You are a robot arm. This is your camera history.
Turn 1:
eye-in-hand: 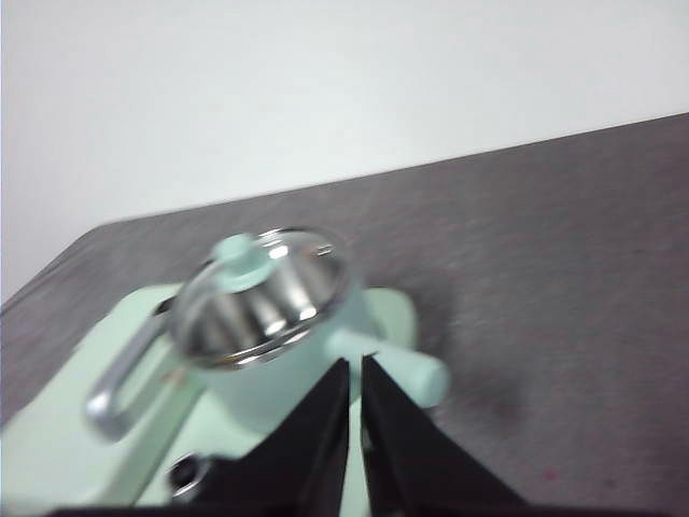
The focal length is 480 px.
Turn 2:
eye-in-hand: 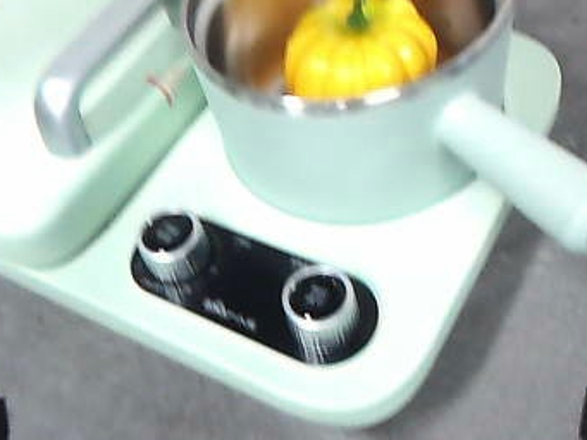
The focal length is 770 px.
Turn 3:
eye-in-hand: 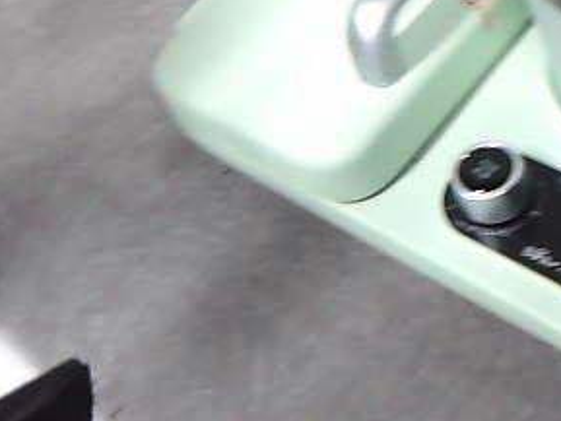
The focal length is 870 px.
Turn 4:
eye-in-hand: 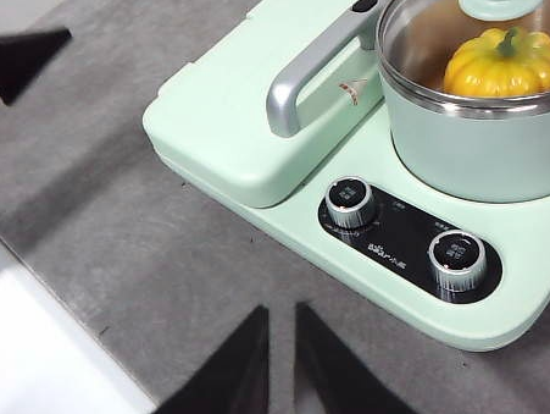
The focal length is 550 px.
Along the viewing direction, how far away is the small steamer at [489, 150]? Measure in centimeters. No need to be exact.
33 centimeters
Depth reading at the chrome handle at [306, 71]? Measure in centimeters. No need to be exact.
40 centimeters
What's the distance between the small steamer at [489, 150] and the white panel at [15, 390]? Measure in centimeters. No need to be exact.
40 centimeters
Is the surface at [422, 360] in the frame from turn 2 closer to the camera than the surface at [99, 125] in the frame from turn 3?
yes
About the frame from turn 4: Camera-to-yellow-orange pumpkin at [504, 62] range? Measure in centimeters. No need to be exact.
37 centimeters
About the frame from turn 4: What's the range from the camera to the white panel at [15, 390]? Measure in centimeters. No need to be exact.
45 centimeters
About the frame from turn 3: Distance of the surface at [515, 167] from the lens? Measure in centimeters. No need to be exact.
37 centimeters
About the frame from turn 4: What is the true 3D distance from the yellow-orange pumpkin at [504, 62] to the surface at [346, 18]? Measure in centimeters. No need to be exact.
12 centimeters
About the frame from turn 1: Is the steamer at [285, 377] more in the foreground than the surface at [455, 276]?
yes
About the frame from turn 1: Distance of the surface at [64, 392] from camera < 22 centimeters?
no
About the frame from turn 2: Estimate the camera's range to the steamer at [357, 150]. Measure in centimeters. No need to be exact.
35 centimeters
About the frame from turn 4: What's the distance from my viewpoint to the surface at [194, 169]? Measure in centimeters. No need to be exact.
45 centimeters
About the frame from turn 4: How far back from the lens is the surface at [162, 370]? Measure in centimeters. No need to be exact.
43 centimeters
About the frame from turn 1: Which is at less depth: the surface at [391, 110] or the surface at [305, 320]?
the surface at [305, 320]
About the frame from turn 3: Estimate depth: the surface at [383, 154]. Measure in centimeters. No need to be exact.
41 centimeters
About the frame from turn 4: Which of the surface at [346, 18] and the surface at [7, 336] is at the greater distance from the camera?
the surface at [7, 336]
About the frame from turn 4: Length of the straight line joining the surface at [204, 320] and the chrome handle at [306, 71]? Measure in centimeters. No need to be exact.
21 centimeters
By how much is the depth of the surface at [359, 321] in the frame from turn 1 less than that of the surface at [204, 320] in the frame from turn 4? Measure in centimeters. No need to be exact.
8 centimeters
